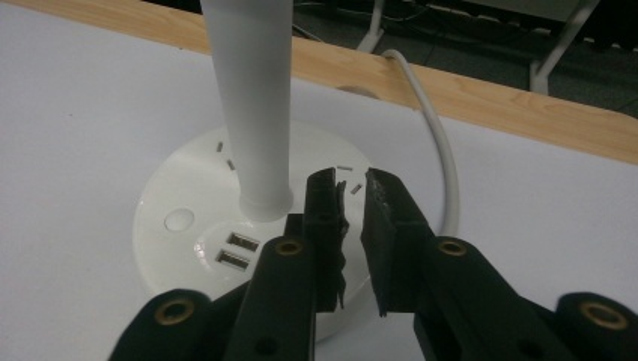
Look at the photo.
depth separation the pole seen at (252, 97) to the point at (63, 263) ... 60 millimeters
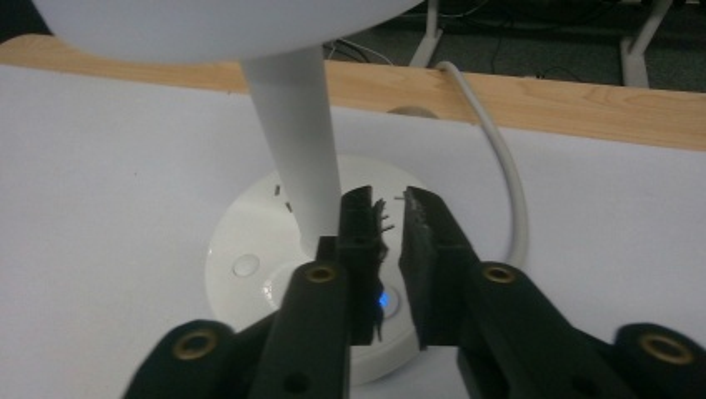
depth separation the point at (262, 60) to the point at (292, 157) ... 27 millimeters
